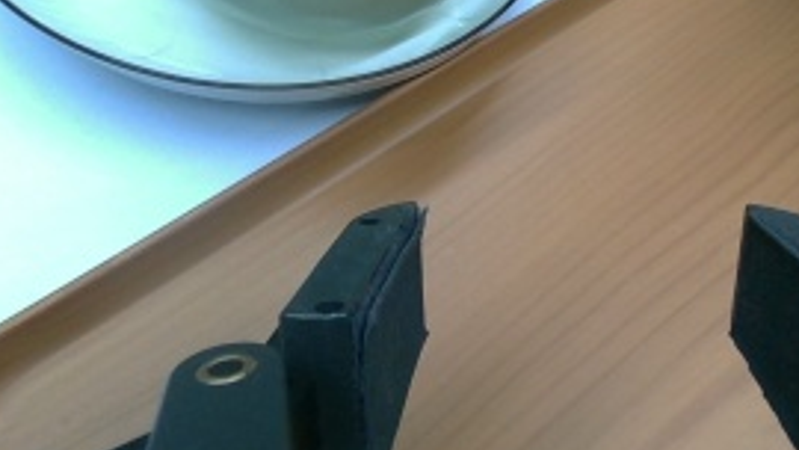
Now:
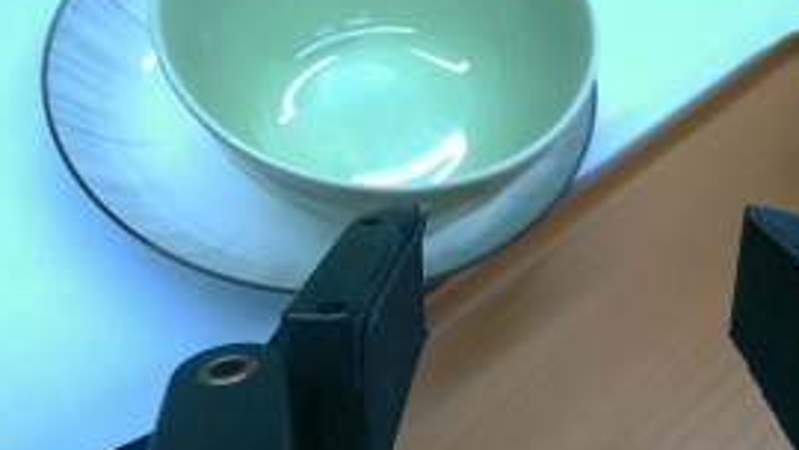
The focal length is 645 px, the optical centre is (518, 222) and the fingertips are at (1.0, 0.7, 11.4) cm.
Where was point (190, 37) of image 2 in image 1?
out of view
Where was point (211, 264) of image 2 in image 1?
[159, 66]
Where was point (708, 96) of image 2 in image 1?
out of view
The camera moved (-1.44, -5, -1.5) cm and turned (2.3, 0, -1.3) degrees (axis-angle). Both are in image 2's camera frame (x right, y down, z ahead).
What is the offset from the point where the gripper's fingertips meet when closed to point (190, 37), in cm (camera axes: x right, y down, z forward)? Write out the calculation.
Match in image 1: out of view, so can't triangulate
Estimated depth ≈ 18.3 cm
Right of the camera = (x − centre x) × depth ÷ focal length = (190 − 518) × 18.3 ÷ 645 = -9.3 cm
Down from the camera = (y − centre y) × depth ÷ focal length = (37 − 222) × 18.3 ÷ 645 = -5.2 cm
From the fingertips = (right, down, depth) − fingertips = (-9.3, -5.2, 18.3) − (1.0, 0.7, 11.4) = (-10.3, -5.9, 6.9) cm
Would the fingertips close on that exact spot? no
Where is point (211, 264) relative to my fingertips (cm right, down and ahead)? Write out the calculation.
Match in image 1: (159, 66)
Lens distortion: small
With the camera's turn undone = (159, 66) rotated by (-2.3, 0, 1.3) degrees = (166, 85)
Shift in y = 85 − 264 = -179 px
Pixels from centre = 85 − 222 = -137 px
Depth = (focal length × move down − pixels from centre × move ahead) ÷ shift = (645 × (-5) − (-137) × (-1.5)) ÷ (-179) = (-3225 − 205.5) ÷ (-179) = -3430.5 ÷ (-179) = 19.2 cm
Right of the camera = (x − centre x) × depth ÷ focal length = (211 − 518) × 19.2 ÷ 645 = -9.1 cm
Down from the camera = (y − centre y) × depth ÷ focal length = (264 − 222) × 19.2 ÷ 645 = 1.3 cm
From the fingertips = (right, down, depth) − fingertips = (-9.1, 1.3, 19.2) − (1.0, 0.7, 11.4) = (-10.1, 0.6, 7.8) cm
Would the fingertips close on that exact spot? no
